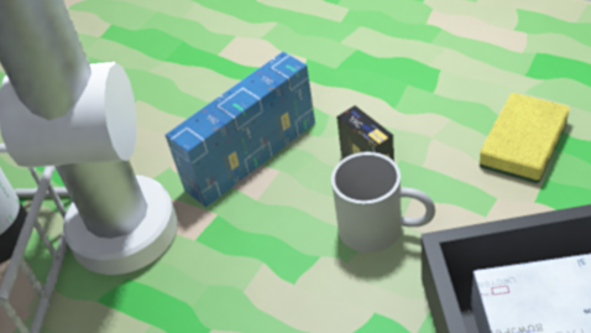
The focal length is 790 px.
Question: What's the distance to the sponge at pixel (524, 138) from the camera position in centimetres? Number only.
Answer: 87.9

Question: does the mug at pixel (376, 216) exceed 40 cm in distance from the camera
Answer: yes

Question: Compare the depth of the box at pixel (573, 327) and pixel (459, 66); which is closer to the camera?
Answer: box at pixel (573, 327)

